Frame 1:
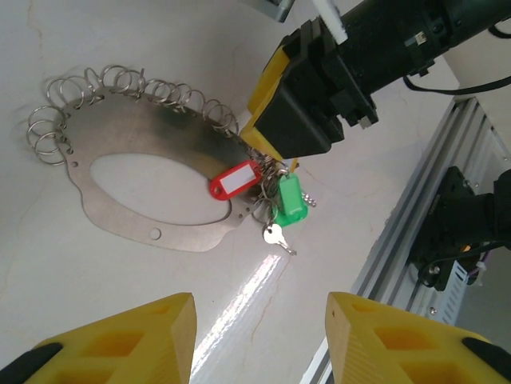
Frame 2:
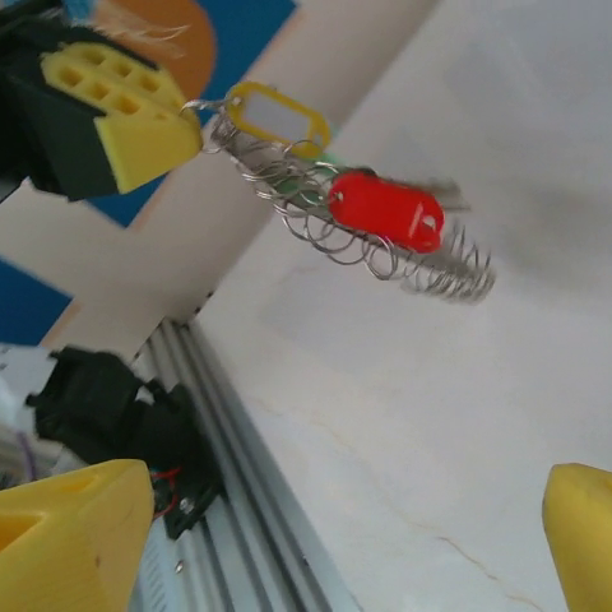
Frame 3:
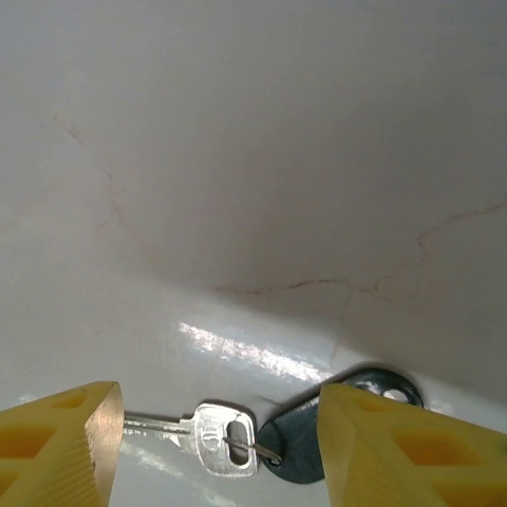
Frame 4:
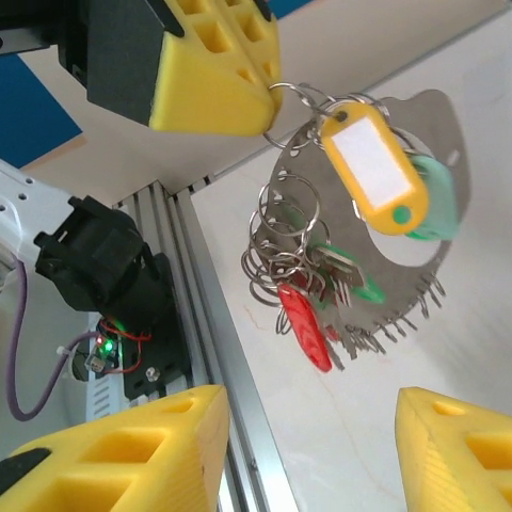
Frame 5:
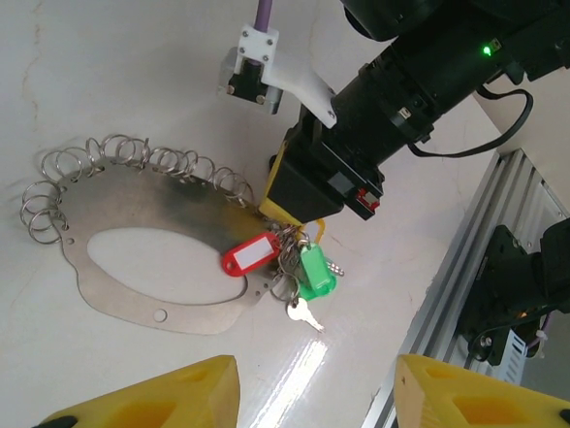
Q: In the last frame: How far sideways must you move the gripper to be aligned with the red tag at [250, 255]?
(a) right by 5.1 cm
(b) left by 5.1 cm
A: b
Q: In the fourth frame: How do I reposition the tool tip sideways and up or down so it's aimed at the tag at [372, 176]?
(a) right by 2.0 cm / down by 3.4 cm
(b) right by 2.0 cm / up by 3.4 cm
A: b
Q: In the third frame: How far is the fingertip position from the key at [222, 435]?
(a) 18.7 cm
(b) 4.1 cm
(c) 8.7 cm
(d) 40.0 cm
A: b
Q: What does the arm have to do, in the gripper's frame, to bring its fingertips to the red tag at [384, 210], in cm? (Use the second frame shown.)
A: Right by 1.5 cm / up by 1.5 cm / forward by 13.0 cm.
